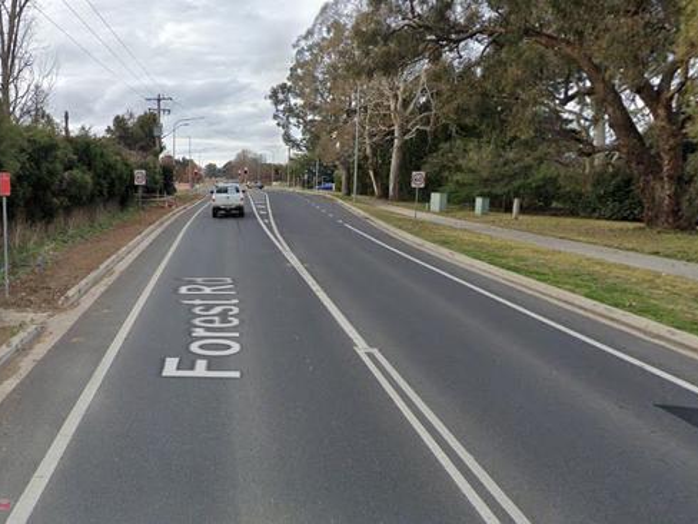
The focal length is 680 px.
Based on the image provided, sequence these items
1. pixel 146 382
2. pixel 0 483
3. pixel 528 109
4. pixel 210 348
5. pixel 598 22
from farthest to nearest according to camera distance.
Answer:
1. pixel 528 109
2. pixel 598 22
3. pixel 210 348
4. pixel 146 382
5. pixel 0 483

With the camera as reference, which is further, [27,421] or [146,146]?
[146,146]

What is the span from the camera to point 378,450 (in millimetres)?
5072

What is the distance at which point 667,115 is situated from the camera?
1013 inches

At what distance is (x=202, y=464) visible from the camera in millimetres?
4692

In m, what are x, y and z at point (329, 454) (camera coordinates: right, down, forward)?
(-0.14, 1.40, 4.94)

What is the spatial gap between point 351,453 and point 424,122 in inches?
2148

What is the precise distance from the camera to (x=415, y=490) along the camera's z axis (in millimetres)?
4454

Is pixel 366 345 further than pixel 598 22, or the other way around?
pixel 598 22

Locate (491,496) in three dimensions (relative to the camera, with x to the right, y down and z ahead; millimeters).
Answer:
(918, 1512, 4431)

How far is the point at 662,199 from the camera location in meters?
27.2

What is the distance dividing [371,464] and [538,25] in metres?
22.7

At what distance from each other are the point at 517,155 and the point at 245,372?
41.5 metres

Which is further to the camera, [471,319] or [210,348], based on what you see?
[471,319]

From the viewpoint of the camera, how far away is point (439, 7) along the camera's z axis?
2486 cm

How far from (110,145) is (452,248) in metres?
20.8

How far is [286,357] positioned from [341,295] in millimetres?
4224

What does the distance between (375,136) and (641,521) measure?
57.6m

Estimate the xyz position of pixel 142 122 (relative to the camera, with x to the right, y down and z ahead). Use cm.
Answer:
(-2290, -1546, 7399)

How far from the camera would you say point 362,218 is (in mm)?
35425

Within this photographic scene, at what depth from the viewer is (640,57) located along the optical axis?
21.7 m

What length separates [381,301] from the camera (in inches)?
446

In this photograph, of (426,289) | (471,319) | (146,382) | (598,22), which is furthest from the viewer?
(598,22)
